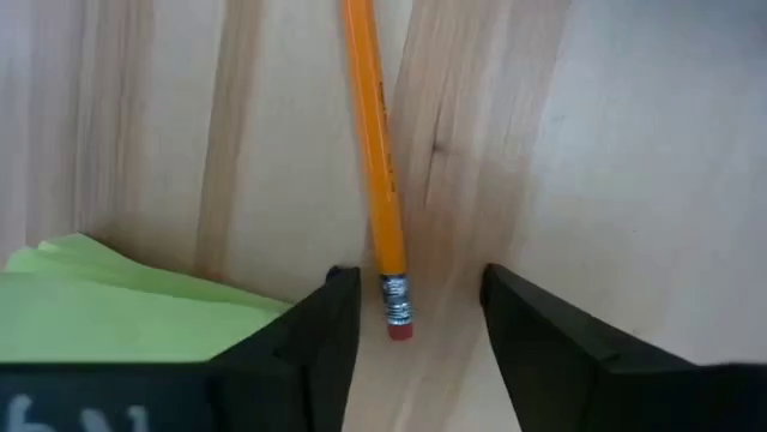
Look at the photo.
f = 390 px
For the arm to point straight at the orange pencil, its up/down shift in the gripper's own frame is 6.6cm up.
To bring the tool in line with the orange pencil, nudge it left.
